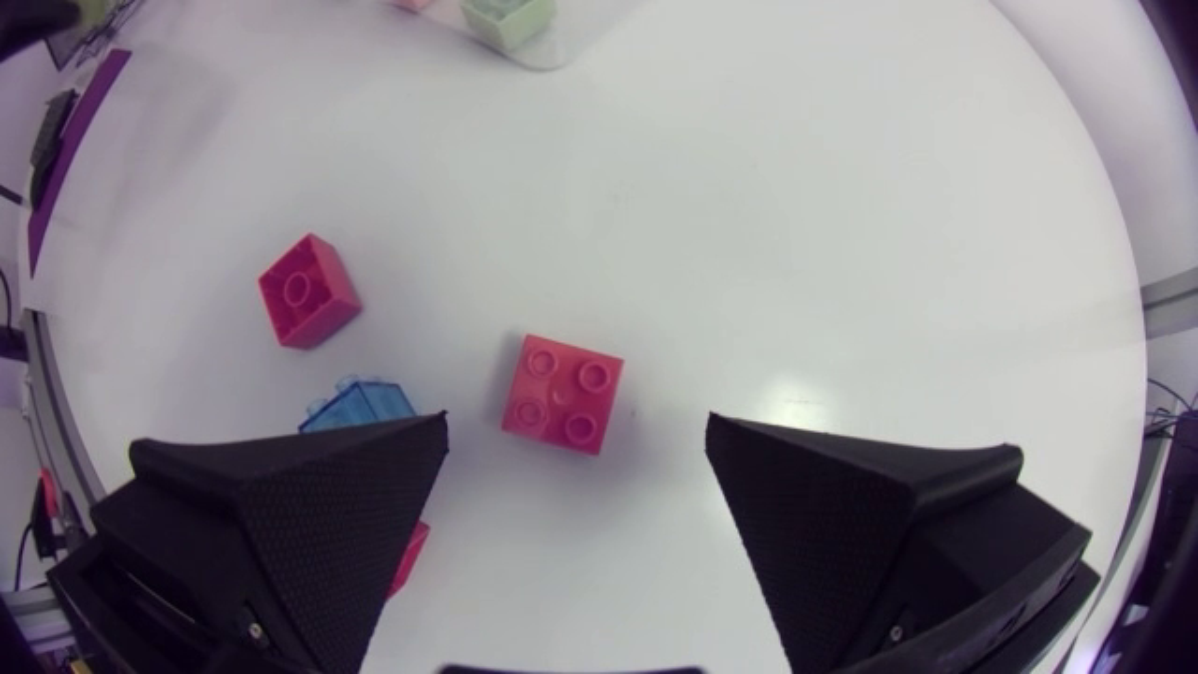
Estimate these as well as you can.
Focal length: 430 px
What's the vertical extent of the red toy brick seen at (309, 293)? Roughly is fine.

It stands 0.02 metres high.

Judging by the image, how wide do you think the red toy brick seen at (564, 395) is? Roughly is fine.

I'd put it at 0.03 metres.

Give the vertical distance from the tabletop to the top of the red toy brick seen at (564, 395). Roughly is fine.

Its top is 0.02 metres up.

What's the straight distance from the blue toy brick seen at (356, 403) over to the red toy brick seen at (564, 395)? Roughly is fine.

Just about 0.07 metres.

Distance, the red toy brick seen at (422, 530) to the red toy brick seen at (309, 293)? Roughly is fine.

0.10 metres

